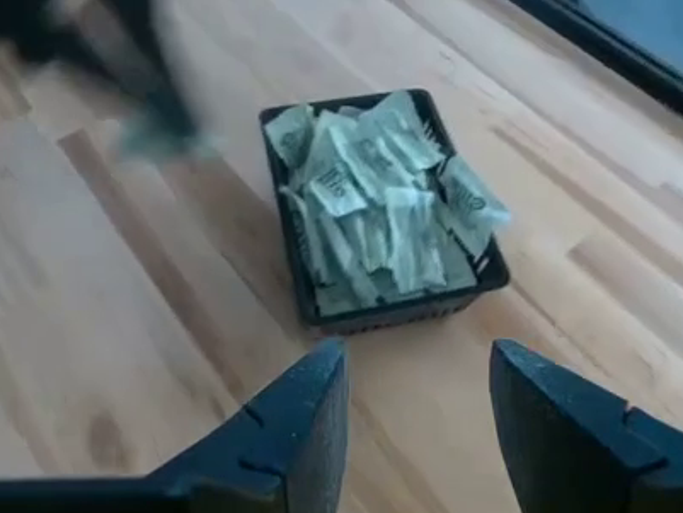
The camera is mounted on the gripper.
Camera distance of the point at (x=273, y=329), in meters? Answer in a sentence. From where the picture was taken, the point at (x=273, y=329) is about 0.330m away.
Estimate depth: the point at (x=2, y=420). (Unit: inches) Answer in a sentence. From where the picture was taken, the point at (x=2, y=420) is about 11.8in away.
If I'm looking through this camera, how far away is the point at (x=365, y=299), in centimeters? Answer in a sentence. Looking through the camera, the point at (x=365, y=299) is about 29.4cm away.
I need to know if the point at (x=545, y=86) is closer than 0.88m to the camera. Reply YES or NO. YES
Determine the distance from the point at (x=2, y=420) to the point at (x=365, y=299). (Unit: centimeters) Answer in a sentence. Measured in 3D, the distance from the point at (x=2, y=420) to the point at (x=365, y=299) is 20.2cm.
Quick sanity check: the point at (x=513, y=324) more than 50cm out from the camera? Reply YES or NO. NO
